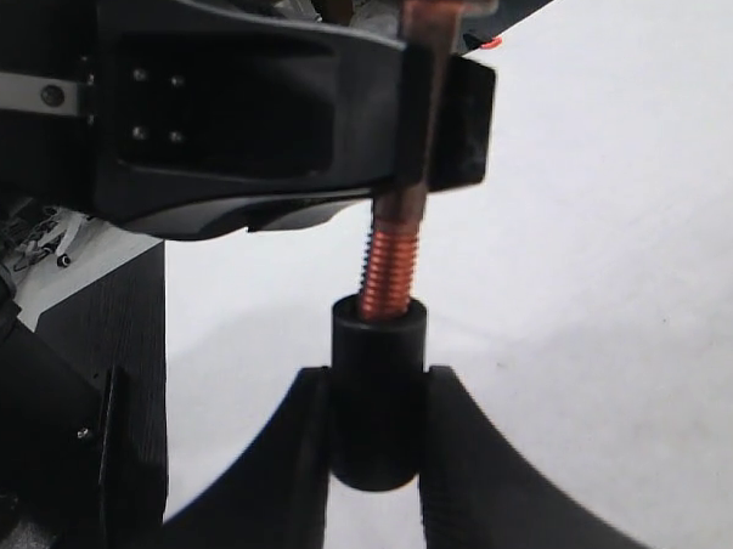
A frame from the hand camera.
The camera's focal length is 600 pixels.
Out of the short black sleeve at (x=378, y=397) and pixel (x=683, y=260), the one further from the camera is pixel (x=683, y=260).
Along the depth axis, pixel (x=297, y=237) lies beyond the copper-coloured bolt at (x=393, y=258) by 403 millimetres.
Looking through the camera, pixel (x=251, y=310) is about 452 millimetres away.
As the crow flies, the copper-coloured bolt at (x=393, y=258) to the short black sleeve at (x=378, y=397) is 25 millimetres.
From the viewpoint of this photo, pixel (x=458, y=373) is 318 millimetres away.
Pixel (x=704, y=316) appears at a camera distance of 276 millimetres.
